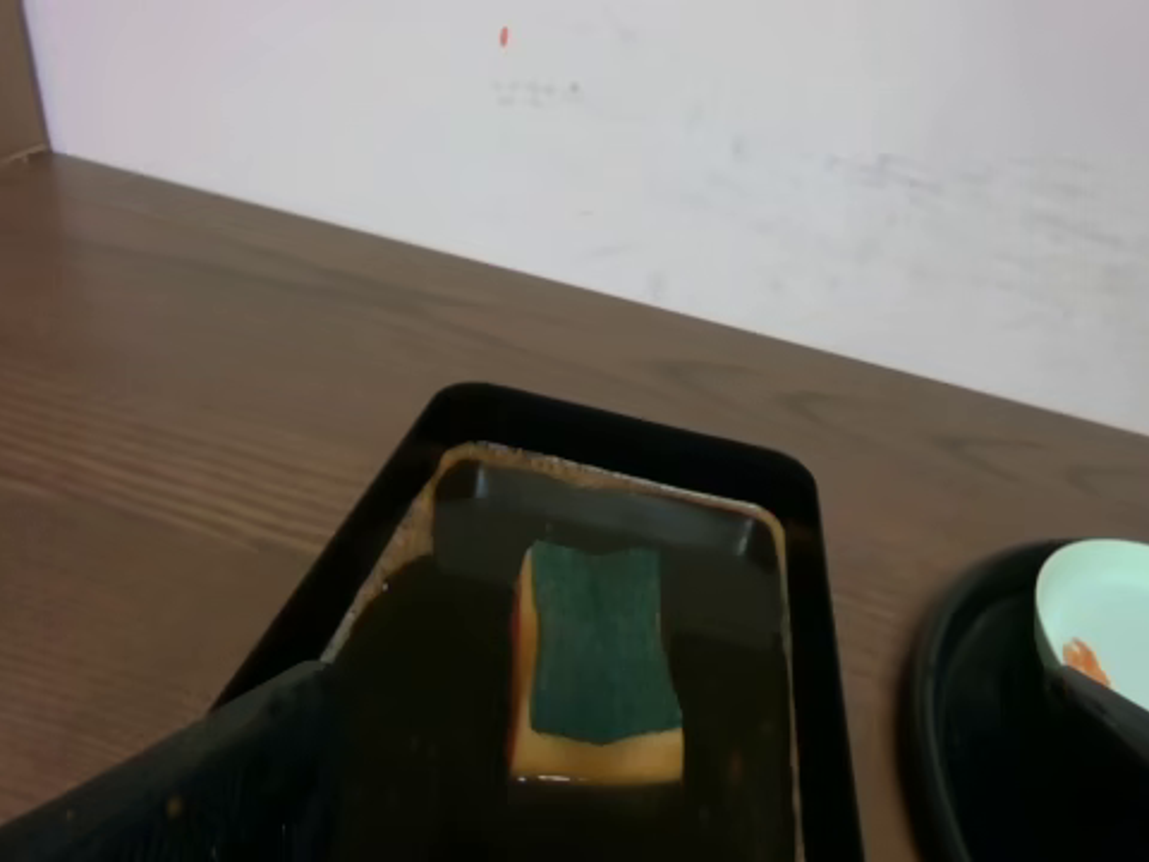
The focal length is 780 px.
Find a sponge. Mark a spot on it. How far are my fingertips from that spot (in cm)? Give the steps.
Where the fingertips would meet: pixel (677, 707), depth ≈ 9.5 cm
Sponge: pixel (597, 726), depth ≈ 25.0 cm
Ahead = object depth − fingertip depth = 25.0 − 9.5 = 15.5 cm
Right of the fingertips ≈ -2.7 cm
Down from the fingertips ≈ 6.1 cm
Distance = √(ahead² + right² + down²) = √(15.5² + (-2.7)² + 6.1²) = 16.9 cm
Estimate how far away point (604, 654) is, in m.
0.274
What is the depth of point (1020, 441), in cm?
55.6
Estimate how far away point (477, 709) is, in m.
0.269
